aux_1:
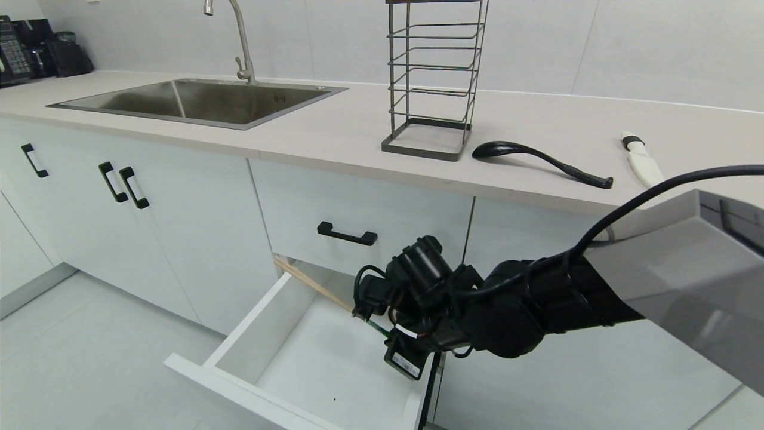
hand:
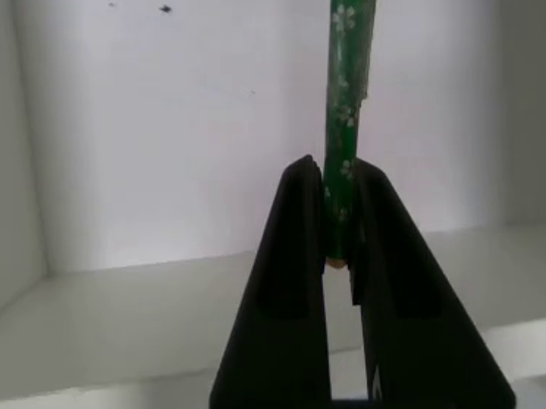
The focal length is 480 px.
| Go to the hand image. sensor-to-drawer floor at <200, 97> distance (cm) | 24.6 |
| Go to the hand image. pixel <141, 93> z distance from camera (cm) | 24.7 |
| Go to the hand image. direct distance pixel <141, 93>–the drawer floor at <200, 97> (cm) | 3.0 |
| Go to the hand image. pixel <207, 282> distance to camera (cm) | 21.8 |
